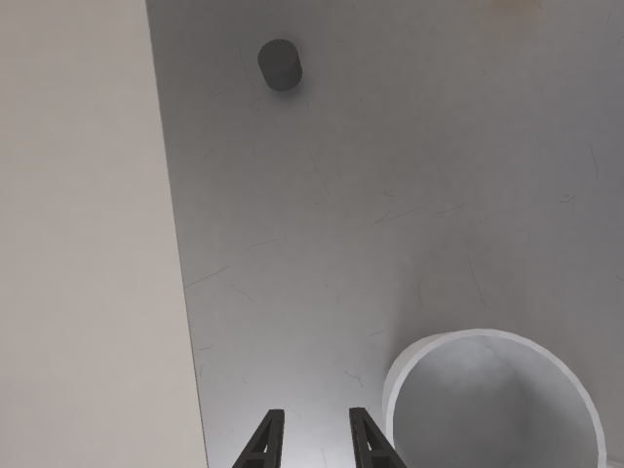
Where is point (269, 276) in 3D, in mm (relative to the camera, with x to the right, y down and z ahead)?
(-31, 31, 301)

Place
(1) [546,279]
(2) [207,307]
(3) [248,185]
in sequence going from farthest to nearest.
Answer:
1. (3) [248,185]
2. (2) [207,307]
3. (1) [546,279]

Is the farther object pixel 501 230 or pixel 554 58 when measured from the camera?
pixel 554 58

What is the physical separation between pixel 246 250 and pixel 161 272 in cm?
88.9

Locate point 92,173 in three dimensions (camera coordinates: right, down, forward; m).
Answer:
(-0.655, -0.181, 1.230)

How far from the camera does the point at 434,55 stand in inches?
12.90

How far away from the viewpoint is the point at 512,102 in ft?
1.010

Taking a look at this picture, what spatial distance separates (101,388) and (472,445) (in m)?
1.063

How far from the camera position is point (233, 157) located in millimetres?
330

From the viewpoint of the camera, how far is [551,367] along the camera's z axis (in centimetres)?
19.1

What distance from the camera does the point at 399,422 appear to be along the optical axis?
0.260 m

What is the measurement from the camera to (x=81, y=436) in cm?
103.6

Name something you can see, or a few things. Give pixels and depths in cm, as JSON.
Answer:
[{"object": "cap", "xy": [280, 64], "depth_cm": 31.9}, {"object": "mug", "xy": [489, 406], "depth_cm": 25.5}]

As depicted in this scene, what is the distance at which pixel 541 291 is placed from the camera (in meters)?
0.272

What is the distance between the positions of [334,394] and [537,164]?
214mm

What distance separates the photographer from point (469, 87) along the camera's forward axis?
1.037 ft

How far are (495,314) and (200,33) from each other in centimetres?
33.3

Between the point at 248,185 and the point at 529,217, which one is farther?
the point at 248,185
